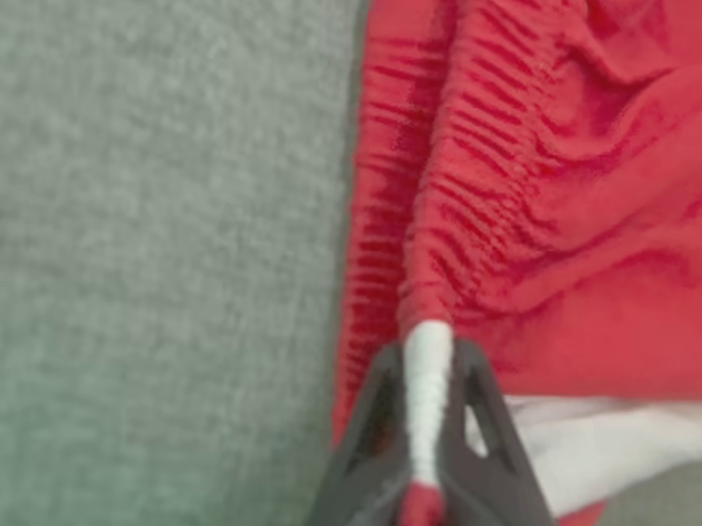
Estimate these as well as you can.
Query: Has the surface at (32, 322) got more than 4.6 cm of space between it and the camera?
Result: yes
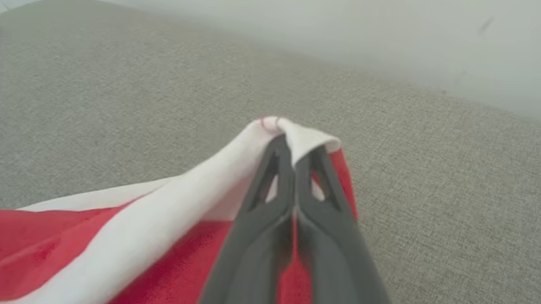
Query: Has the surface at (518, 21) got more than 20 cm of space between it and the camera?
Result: yes
